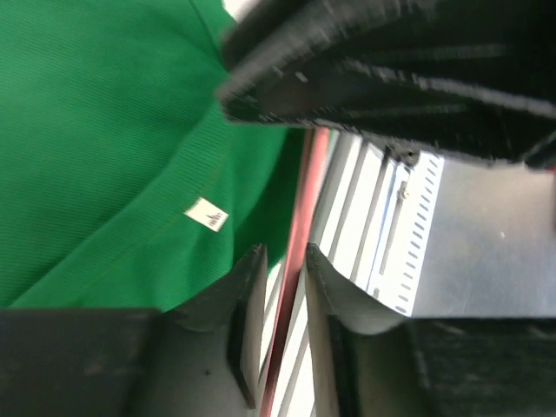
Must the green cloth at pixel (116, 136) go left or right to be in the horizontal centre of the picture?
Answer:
right
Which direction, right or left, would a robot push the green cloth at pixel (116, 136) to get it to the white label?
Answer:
right
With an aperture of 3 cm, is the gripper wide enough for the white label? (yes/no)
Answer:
yes
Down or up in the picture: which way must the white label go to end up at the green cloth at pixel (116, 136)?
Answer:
up
